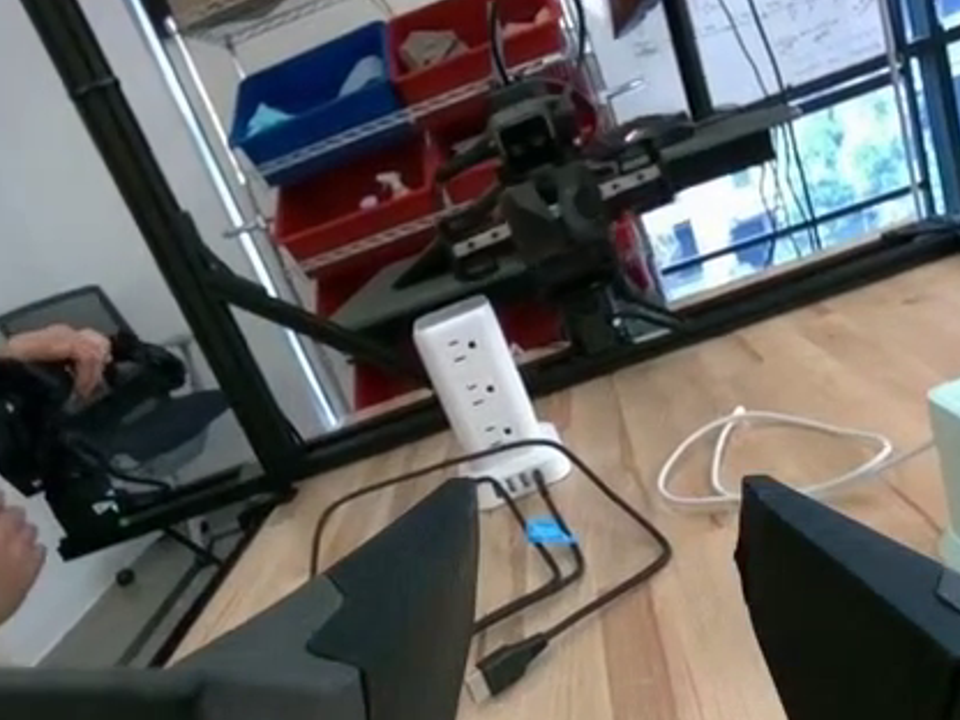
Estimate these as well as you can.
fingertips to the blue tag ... left 0.4 inches; down 8.1 inches; forward 12.8 inches
